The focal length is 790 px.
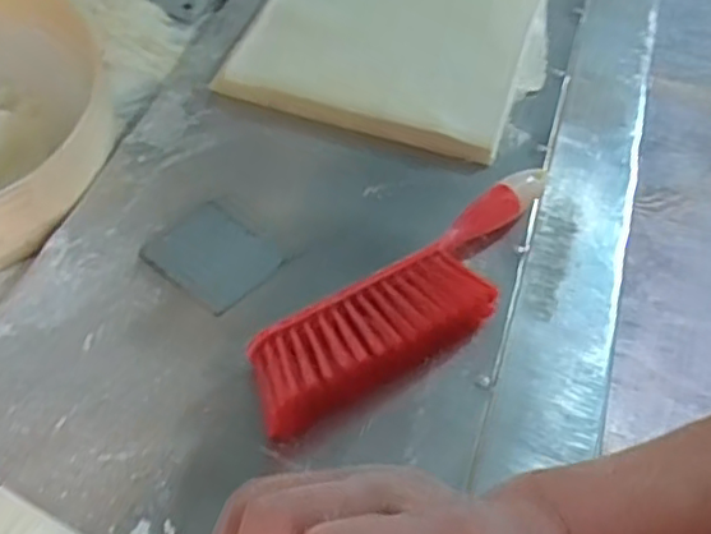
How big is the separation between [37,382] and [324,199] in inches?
10.28

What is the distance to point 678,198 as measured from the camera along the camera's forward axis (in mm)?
2089

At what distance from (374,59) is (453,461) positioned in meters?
0.387

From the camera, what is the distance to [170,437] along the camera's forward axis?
511 millimetres

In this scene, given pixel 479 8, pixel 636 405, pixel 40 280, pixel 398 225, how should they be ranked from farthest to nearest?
pixel 636 405, pixel 479 8, pixel 398 225, pixel 40 280

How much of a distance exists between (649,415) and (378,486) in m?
1.550

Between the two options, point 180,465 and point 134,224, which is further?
point 134,224

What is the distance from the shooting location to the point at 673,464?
0.311m

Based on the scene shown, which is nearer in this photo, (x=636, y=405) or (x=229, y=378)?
(x=229, y=378)

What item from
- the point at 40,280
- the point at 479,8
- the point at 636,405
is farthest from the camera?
the point at 636,405

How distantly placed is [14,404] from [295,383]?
186 millimetres

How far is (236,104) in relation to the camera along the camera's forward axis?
2.310 ft

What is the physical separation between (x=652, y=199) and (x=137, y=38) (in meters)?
1.630

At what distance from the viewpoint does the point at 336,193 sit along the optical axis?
657mm

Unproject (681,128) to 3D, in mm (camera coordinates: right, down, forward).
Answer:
(925, -394, 2254)

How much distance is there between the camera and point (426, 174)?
2.243 feet

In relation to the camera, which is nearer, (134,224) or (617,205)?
(134,224)

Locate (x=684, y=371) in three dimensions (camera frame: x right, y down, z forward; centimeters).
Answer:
(71.4, 22.5, 171.9)

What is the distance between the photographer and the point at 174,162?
2.156 feet

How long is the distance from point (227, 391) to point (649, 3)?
0.739m

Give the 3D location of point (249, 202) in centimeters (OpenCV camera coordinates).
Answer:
(-8.5, -5.2, 63.6)

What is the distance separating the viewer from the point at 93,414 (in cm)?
51.4

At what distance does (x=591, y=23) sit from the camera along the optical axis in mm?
888
